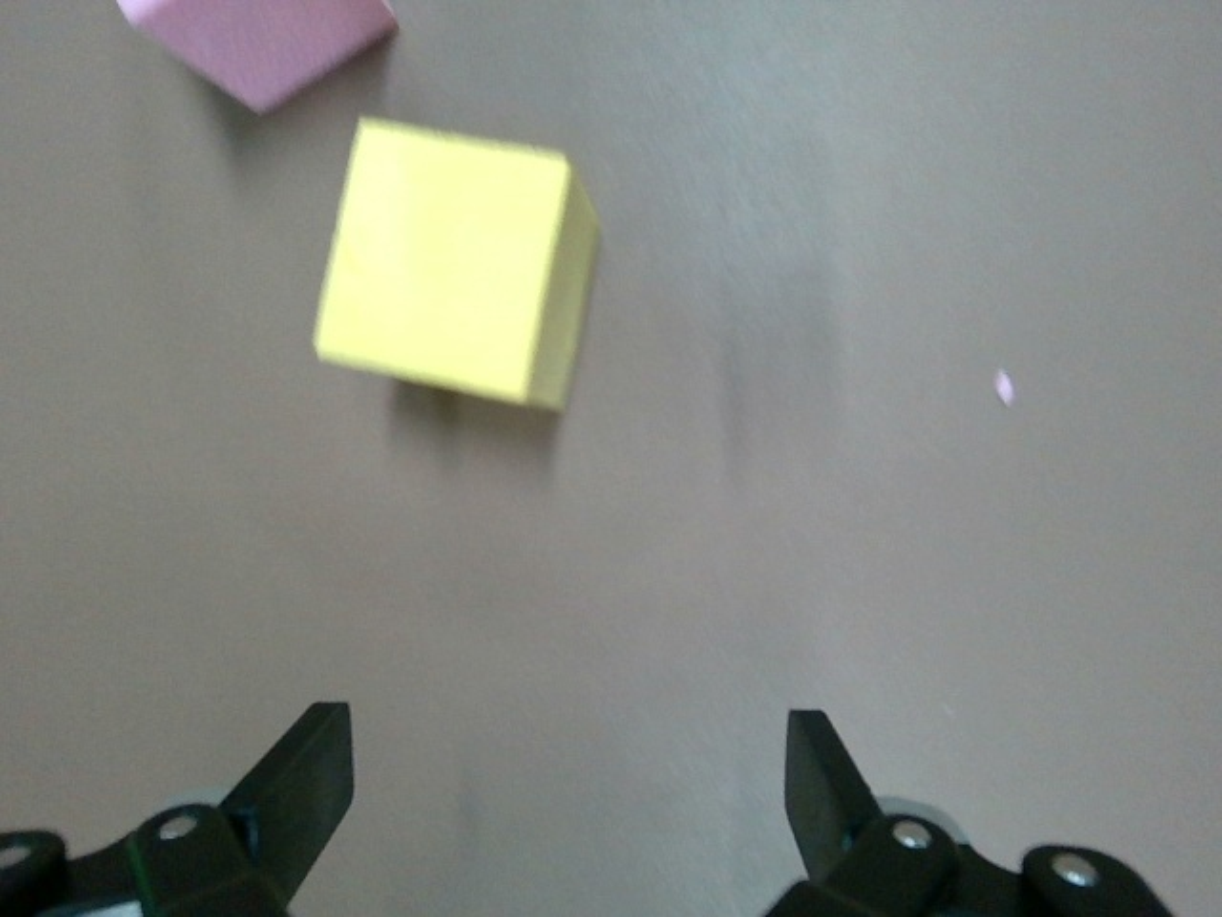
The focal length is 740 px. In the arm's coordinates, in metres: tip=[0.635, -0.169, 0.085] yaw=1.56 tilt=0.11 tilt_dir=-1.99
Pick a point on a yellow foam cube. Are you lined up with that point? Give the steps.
Yellow foam cube: at (464, 243)
Where the gripper would land: (613, 635)
Error right in the picture ≈ -0.030 m
Error up in the picture ≈ 0.120 m
Picture right, in the arm's axes = (cos(yaw), sin(yaw)) = (cos(1.56), sin(1.56)) = (0.011, 1.000)
Picture up, in the arm's axes = (-sin(yaw), cos(yaw)) = (-1.000, 0.011)
Move = error right × picture right + error up × picture up = -0.030 × (0.011, 1.000) + 0.120 × (-1.000, 0.011) = (-0.120, -0.029) m
Goal = tip + move = (0.635, -0.169) + (-0.120, -0.029) = (0.515, -0.198) m
Length of the move = √((-0.120)² + (-0.029)²) = 0.123 m
Lined up (within 0.02 m)? 0.123 ≥ 0.02, so no
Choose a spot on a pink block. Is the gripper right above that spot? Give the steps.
Pink block: at (260, 48)
Where the gripper would land: (613, 635)
Error right in the picture ≈ -0.106 m
Error up in the picture ≈ 0.193 m
Picture right, in the arm's axes = (cos(yaw), sin(yaw)) = (cos(1.56), sin(1.56)) = (0.011, 1.000)
Picture up, in the arm's axes = (-sin(yaw), cos(yaw)) = (-1.000, 0.011)
Move = error right × picture right + error up × picture up = -0.106 × (0.011, 1.000) + 0.193 × (-1.000, 0.011) = (-0.194, -0.104) m
Goal = tip + move = (0.635, -0.169) + (-0.194, -0.104) = (0.441, -0.273) m
Length of the move = √((-0.194)² + (-0.104)²) = 0.220 m
Lined up (within 0.02 m)? 0.220 ≥ 0.02, so no
